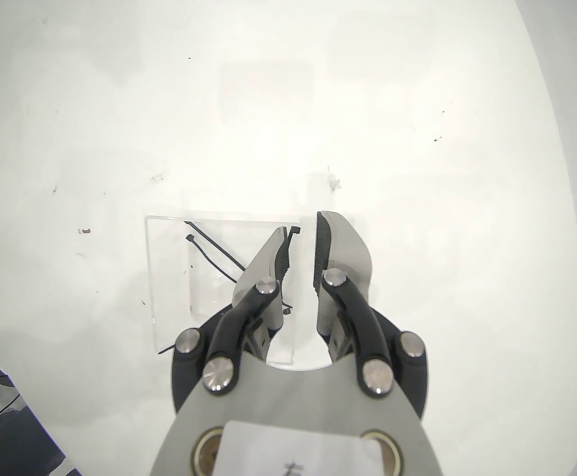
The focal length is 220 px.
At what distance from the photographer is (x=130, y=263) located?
166mm

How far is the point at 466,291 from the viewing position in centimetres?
16.6

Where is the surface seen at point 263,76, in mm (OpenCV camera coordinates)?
(-22, -106, 146)

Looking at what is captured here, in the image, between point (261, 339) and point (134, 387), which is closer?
point (261, 339)

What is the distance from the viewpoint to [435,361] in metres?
0.175

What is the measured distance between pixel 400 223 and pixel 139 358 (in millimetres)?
248

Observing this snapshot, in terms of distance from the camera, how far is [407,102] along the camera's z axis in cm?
14.8

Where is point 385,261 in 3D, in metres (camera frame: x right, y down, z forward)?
(0.069, 0.025, 0.164)

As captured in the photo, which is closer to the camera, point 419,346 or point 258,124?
point 419,346

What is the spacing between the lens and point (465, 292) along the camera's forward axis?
0.166m

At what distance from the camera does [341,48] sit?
0.470 feet

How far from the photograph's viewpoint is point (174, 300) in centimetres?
17.0

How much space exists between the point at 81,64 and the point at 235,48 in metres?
0.125

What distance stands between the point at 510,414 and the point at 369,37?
347 mm

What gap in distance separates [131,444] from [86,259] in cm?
20.1

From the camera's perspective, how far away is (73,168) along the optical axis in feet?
0.512

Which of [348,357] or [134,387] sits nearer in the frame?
[348,357]
